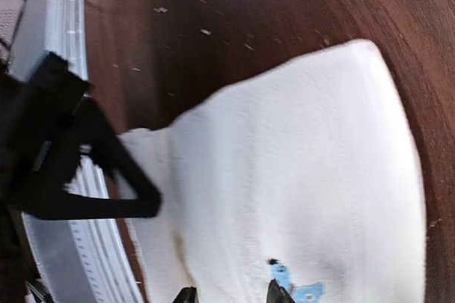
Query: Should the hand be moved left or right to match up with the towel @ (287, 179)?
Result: right
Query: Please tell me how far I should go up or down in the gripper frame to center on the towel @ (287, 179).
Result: up 3.1 centimetres
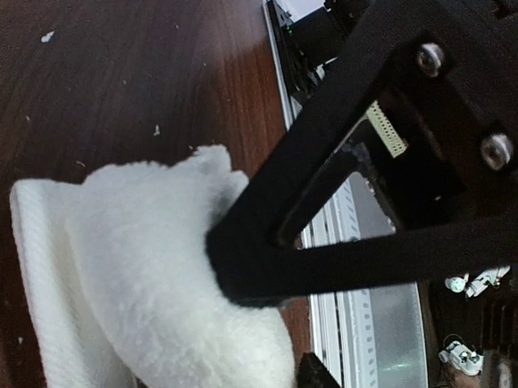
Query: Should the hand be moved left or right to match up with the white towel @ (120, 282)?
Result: left
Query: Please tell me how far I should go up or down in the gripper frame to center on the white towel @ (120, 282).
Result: up 4.6 centimetres
